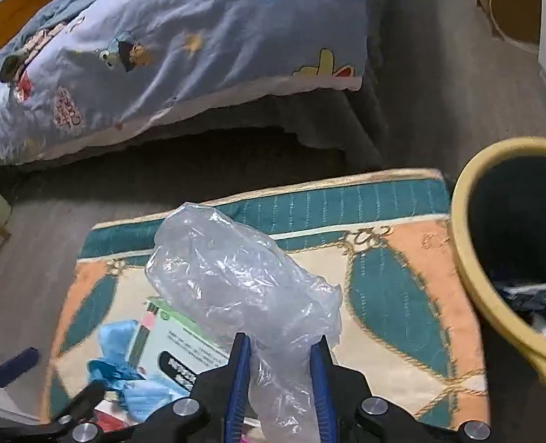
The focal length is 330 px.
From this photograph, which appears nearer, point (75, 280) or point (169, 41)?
point (75, 280)

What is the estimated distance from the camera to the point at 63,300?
2.516ft

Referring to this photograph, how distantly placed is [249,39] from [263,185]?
37.6 cm

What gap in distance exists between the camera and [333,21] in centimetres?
35.7

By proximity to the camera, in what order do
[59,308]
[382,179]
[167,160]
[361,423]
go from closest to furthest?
[361,423] < [382,179] < [59,308] < [167,160]

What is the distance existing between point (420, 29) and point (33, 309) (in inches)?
65.73

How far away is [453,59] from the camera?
874mm

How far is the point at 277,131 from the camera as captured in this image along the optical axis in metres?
0.861

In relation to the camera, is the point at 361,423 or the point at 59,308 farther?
the point at 59,308

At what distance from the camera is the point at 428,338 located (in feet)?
0.782

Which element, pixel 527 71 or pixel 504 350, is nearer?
pixel 504 350

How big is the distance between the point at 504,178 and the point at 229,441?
0.374 m

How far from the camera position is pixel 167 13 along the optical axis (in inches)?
18.98

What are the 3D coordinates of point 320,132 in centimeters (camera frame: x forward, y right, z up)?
(56.6, 8.1, 15.7)

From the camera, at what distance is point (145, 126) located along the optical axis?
2.151 feet

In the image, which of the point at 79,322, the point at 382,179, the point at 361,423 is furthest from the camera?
the point at 79,322

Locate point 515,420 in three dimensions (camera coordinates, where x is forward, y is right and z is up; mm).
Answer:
(317, 352, -272)

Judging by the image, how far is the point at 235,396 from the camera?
0.078 metres

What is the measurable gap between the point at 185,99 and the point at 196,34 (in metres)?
0.125

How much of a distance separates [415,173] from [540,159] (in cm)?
15.9

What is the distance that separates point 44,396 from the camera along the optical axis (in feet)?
1.057

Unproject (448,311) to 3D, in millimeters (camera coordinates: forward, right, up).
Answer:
(244, 147, -72)

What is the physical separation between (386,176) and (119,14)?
0.615 metres
